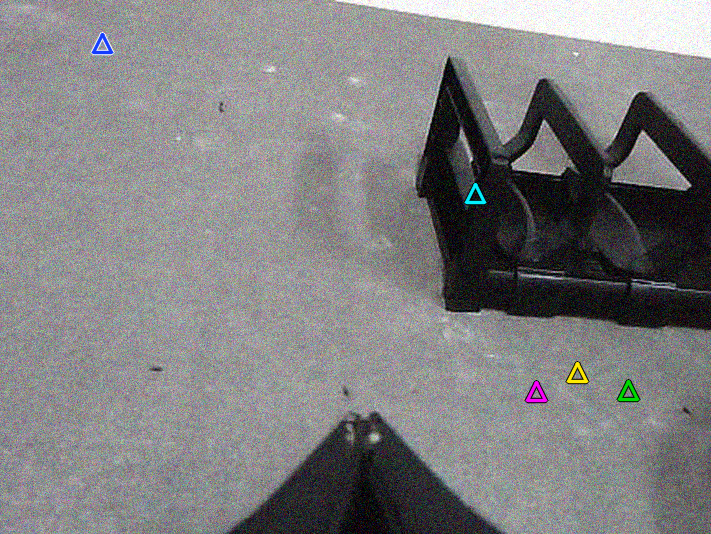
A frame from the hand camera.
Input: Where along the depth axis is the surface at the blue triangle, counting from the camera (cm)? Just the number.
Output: 52.7
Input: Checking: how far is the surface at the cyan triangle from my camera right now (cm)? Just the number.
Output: 31.9
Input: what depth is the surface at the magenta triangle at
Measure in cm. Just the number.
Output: 30.7
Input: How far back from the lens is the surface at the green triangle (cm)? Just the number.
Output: 31.7
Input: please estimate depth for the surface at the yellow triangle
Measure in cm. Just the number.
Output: 32.2
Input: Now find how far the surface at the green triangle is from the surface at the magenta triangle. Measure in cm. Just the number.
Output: 4.3
